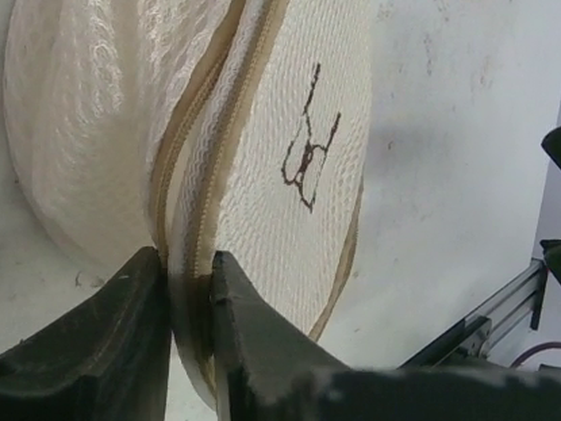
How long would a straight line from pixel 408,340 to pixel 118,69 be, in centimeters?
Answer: The direct distance between pixel 408,340 and pixel 118,69 works out to 38.8 centimeters.
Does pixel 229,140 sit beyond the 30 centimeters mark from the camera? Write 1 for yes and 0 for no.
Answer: 0
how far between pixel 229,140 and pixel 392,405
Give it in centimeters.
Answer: The Euclidean distance from pixel 229,140 to pixel 392,405 measures 8.9 centimeters.
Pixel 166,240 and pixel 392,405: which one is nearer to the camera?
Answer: Pixel 166,240 and pixel 392,405 differ in depth, and the closer of them is pixel 392,405.
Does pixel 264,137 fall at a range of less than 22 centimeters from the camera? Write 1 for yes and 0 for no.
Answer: 1
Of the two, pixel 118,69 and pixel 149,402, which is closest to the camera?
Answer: Of pixel 118,69 and pixel 149,402, the shallower in depth is pixel 149,402.
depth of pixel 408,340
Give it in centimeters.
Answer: The camera is separated from pixel 408,340 by 46.9 centimeters.
